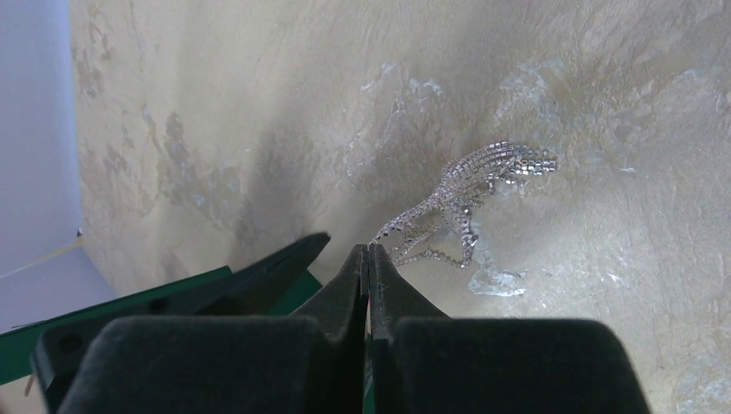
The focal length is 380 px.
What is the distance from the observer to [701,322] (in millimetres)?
161

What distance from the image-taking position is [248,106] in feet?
0.91

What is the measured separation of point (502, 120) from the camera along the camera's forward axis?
6.92 inches

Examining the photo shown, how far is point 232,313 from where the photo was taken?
0.610 ft

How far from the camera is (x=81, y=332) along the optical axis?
0.15m

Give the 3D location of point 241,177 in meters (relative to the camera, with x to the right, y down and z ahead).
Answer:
(-0.112, -0.031, 0.322)

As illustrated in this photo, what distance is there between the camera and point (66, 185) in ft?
2.08

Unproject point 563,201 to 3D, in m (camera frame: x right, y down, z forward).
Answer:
(0.089, -0.006, 0.175)

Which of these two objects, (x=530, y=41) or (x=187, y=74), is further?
(x=187, y=74)

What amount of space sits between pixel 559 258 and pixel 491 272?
3.9 cm

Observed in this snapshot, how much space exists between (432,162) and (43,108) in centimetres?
56.5

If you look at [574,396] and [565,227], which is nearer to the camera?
[574,396]

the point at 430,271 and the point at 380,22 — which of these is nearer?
the point at 380,22

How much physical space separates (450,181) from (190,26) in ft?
0.76

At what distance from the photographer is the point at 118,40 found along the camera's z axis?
351 millimetres

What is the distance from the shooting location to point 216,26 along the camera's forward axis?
0.26m

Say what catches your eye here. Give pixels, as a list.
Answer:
- chain [470,185]

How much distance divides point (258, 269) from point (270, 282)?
0.01 m
